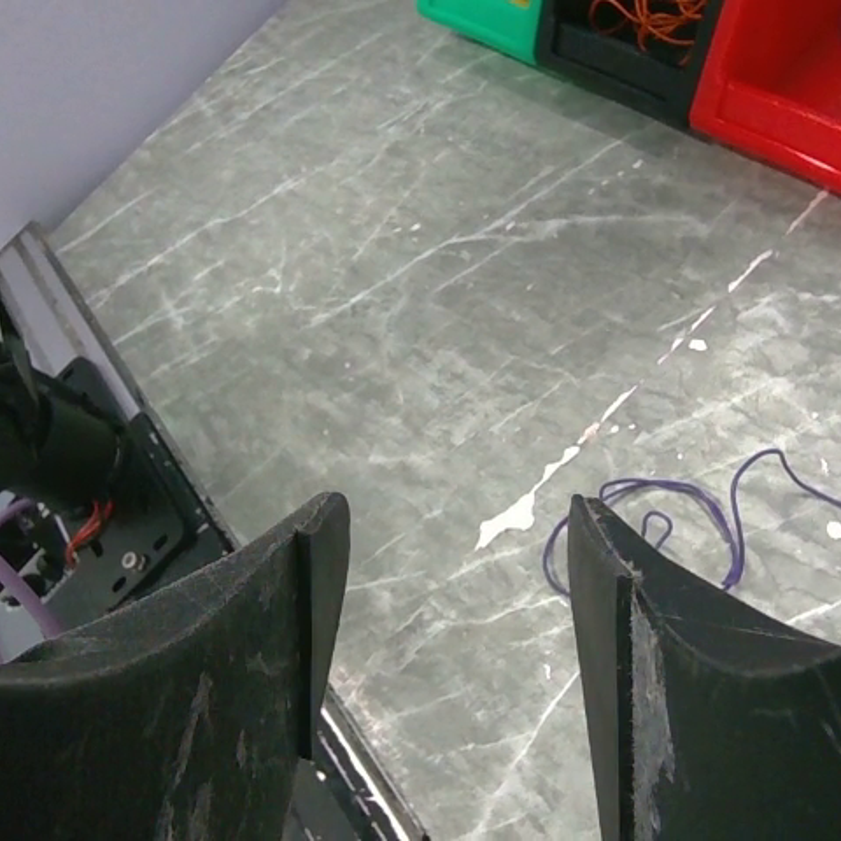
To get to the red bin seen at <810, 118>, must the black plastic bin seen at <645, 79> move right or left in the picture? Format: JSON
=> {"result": "right"}
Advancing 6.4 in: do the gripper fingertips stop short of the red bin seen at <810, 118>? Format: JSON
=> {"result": true}
